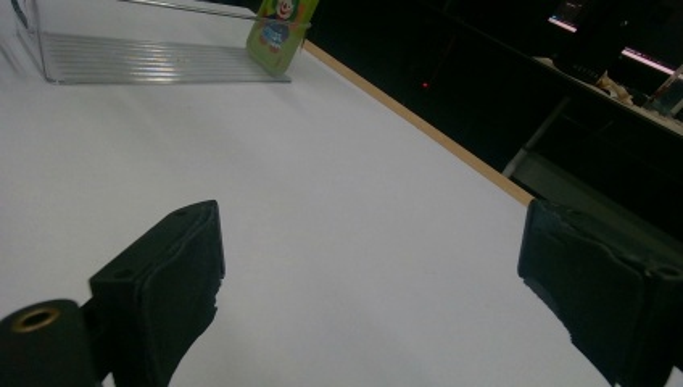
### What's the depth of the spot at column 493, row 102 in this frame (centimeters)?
159.0

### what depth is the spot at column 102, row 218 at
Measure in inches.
7.8

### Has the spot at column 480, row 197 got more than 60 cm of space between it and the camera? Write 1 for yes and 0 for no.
0

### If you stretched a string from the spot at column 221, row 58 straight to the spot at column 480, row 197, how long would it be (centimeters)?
34.5

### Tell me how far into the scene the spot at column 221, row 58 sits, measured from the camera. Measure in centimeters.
42.1

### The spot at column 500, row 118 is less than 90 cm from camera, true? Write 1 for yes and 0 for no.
0

